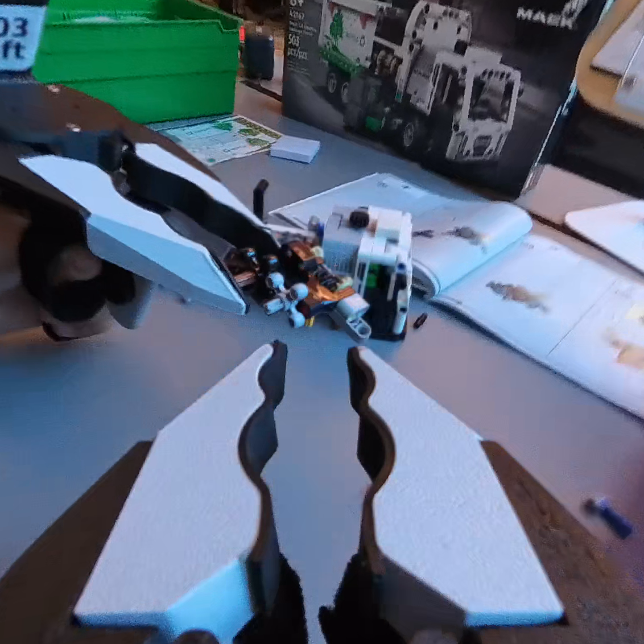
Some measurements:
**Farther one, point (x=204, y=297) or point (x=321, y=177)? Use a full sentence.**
Measured from the camera, the farther of point (x=204, y=297) and point (x=321, y=177) is point (x=321, y=177).

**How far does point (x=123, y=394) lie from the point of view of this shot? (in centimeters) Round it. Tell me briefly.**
The depth at point (x=123, y=394) is 27 centimeters.

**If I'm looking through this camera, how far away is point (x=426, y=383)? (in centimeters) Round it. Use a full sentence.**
Relative to the camera, point (x=426, y=383) sits at a depth of 30 centimeters.

